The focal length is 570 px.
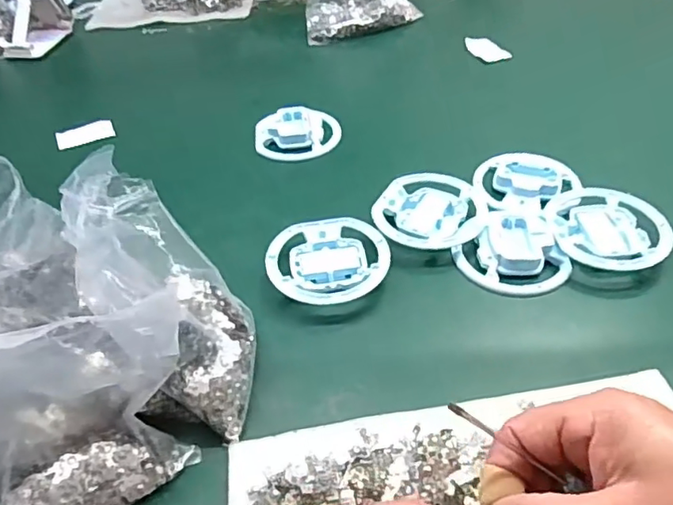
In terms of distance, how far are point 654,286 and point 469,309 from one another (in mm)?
169

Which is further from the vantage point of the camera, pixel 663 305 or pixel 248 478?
pixel 663 305

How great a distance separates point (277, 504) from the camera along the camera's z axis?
340 millimetres

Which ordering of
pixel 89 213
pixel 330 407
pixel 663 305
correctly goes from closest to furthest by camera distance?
pixel 89 213 → pixel 330 407 → pixel 663 305

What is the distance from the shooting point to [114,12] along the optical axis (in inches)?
40.13

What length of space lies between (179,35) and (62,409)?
0.76 m

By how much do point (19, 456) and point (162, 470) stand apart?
0.09 metres

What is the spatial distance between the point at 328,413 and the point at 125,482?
0.14 metres

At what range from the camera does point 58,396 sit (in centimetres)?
37.5

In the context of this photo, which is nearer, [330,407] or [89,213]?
[89,213]

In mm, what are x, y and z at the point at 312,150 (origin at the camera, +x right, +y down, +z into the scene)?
(-28, -118, 657)

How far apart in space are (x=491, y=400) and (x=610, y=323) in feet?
0.44

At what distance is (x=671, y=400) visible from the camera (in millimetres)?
394

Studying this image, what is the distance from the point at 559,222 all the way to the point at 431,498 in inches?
11.74

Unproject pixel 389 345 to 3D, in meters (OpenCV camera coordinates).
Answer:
(0.042, 0.075, 0.454)

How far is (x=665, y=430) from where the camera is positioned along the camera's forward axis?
0.22 m

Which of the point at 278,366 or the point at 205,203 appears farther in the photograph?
the point at 205,203

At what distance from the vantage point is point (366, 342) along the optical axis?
0.46 meters

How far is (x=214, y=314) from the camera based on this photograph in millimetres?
421

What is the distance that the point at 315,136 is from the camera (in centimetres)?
66.5

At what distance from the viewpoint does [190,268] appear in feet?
1.34

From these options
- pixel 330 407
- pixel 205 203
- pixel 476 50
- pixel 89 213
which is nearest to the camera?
pixel 89 213

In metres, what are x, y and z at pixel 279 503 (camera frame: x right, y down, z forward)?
(-0.034, 0.150, 0.340)
